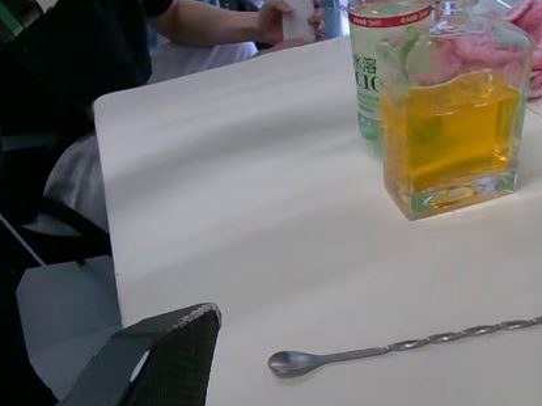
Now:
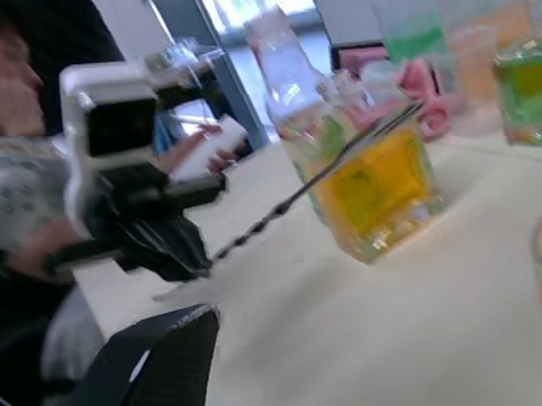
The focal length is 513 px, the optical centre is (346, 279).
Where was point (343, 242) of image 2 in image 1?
[392, 184]
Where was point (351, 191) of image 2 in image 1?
[420, 129]
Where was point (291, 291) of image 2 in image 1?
[316, 215]
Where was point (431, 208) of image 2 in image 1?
[500, 182]
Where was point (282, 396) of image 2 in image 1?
[270, 334]
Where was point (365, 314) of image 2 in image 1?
[389, 276]
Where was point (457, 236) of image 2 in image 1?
[517, 224]
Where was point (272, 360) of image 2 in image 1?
[272, 289]
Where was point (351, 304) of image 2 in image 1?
[377, 257]
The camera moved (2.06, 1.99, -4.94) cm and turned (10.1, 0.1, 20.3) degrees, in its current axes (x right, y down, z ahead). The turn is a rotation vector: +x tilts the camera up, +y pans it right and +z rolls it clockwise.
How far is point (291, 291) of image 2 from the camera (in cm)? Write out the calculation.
In image 1: (316, 215)
Lens distortion: small
Without the rotation = (316, 215) rotated by (-10.1, -0.1, -20.3) degrees = (311, 318)
Shift in y = 318 - 291 = 27 px
Pixels from centre = 318 - 279 = 39 px
Depth = (focal length × move down - pixels from centre × move ahead) / shift = (513 × 1.99 - 39 × (-4.94)) / 27 = (1020.87 - (-192.66)) / 27 = 1213.53 / 27 = 44.9 cm
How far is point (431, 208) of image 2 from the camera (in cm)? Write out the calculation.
In image 1: (500, 182)
Lens distortion: small
Without the rotation = (500, 182) rotated by (-10.1, -0.1, -20.3) degrees = (469, 226)
Shift in x = 469 - 431 = 38 px
Pixels from centre = 469 - 346 = 123 px
Depth = (focal length × move right - pixels from centre × move ahead) / shift = (513 × 2.06 - 123 × (-4.94)) / 38 = (1056.78 - (-607.62)) / 38 = 1664.4 / 38 = 43.8 cm
